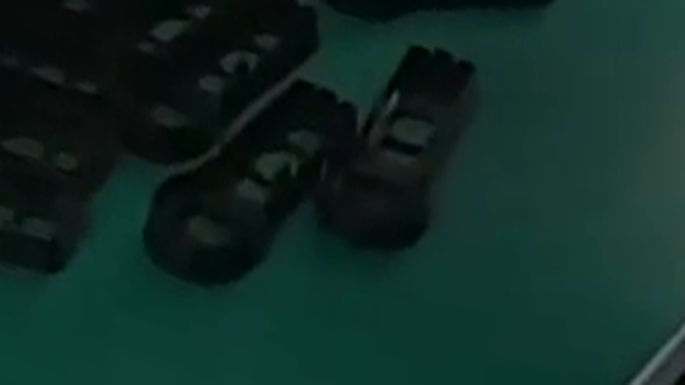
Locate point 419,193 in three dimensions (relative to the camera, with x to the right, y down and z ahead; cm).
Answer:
(1.6, 0.0, 32.6)

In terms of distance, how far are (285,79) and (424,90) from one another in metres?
0.03

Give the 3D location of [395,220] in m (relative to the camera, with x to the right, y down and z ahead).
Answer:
(0.011, 0.006, 0.322)

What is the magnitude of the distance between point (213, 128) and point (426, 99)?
49mm

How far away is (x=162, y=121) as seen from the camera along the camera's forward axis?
33.2 cm

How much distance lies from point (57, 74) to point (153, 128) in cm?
2.5

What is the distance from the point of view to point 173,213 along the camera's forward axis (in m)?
0.31

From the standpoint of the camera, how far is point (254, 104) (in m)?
0.34

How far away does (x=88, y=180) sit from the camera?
32.0 cm

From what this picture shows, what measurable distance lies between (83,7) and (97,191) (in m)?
0.06

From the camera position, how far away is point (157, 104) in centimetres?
33.4

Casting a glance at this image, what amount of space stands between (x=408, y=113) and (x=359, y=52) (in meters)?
0.02

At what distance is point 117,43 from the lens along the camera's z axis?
0.35 m

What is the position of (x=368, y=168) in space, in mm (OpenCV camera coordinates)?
(5, -5, 329)

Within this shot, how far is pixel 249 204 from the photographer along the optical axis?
320 mm

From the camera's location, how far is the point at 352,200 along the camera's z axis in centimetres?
32.2

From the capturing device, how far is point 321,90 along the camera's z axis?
337 millimetres
